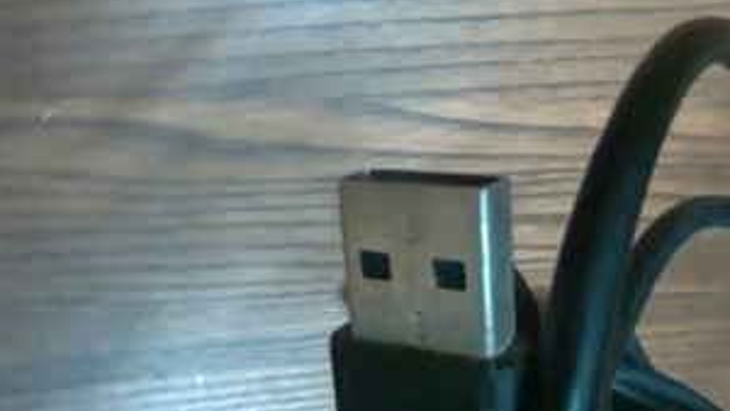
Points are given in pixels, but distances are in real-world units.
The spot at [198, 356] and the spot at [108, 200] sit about 2.1 inches from each other.
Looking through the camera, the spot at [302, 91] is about 9.2 inches away.
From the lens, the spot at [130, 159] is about 8.9 inches away.
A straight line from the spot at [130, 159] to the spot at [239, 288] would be 1.9 inches long.
